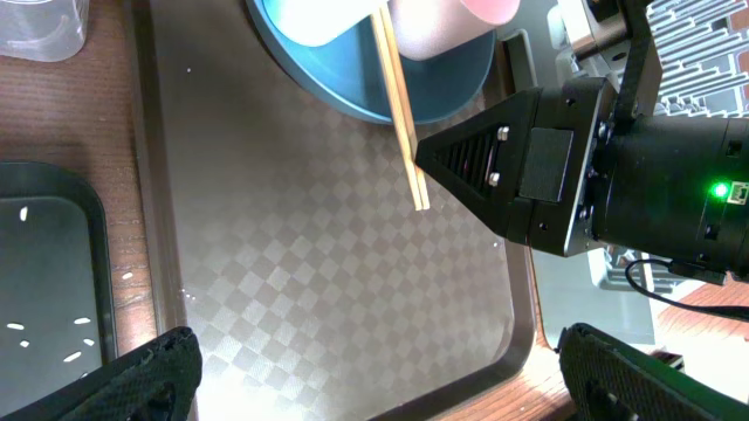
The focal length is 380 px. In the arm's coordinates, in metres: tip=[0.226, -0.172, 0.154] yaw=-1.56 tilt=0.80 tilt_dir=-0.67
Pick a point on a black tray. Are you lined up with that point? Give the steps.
Black tray: pixel (55, 281)
Spot straight below the gripper: (232, 295)
Offset right in the picture ≈ -0.085 m
Offset up in the picture ≈ 0.009 m
Picture right, in the arm's axes = (cos(yaw), sin(yaw)) = (cos(-1.56), sin(-1.56)) = (0.011, -1.000)
Picture up, in the arm's axes = (-sin(yaw), cos(yaw)) = (1.000, 0.011)
Move = offset right × picture right + offset up × picture up = -0.085 × (0.011, -1.000) + 0.009 × (1.000, 0.011) = (0.008, 0.085) m
New position = tip + move = (0.226, -0.172) + (0.008, 0.085) = (0.234, -0.087) m
Distance to move = √(0.008² + 0.085²) = 0.085 m
Lined up (within 0.02 m)? 0.085 ≥ 0.02, so no
